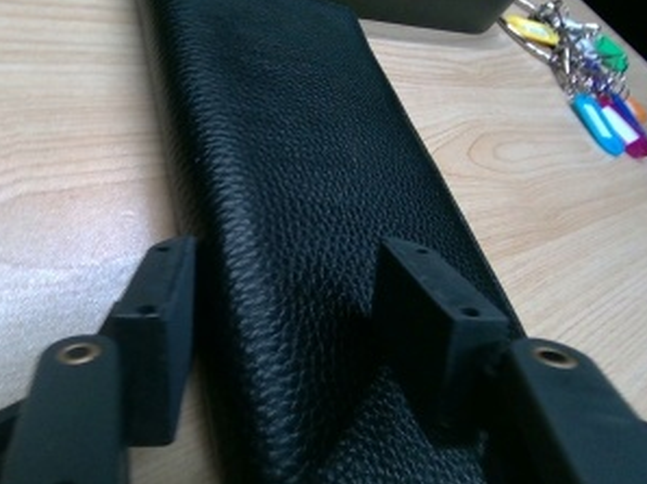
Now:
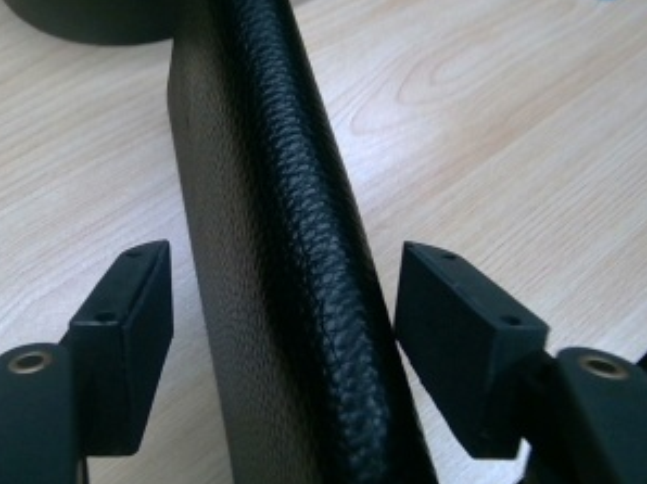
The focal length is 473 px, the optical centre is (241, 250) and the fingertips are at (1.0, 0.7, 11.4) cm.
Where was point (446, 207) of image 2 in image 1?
[519, 271]
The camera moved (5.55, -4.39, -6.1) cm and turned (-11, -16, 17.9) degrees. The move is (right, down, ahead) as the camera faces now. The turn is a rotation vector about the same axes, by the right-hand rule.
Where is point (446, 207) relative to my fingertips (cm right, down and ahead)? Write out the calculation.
In image 1: (519, 271)
Lens distortion: small
With the camera's turn undone = (519, 271) rotated by (11, 16, -17.9) degrees = (725, 37)
Parallax in x = 725 - 446 = 279 px
Pixels from centre = 725 - 241 = 484 px
Depth = (focal length * move right - pixels from centre * move ahead) / parallax = (473 * 5.55 - 484 * (-6.1)) / 279 = (2625.15 - (-2952.4)) / 279 = 5577.55 / 279 = 20.0 cm
Right of the camera = (x - centre x) * depth / focal length = (446 - 241) * 20.0 / 473 = 8.7 cm
Down from the camera = (y - centre y) * depth / focal length = (207 - 250) * 20.0 / 473 = -1.8 cm
From the fingertips = (right, down, depth) - fingertips = (8.7, -1.8, 20.0) - (1.0, 0.7, 11.4) = (7.7, -2.5, 8.6) cm
Between the fingers? no
